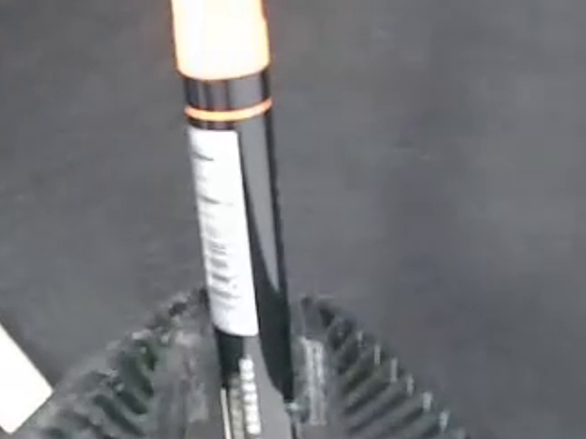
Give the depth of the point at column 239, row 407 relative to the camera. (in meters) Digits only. 0.127
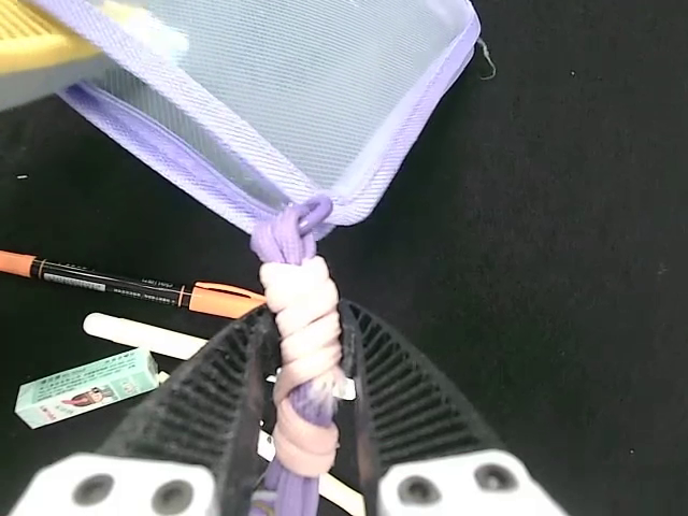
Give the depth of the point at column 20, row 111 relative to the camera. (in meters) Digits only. 0.245
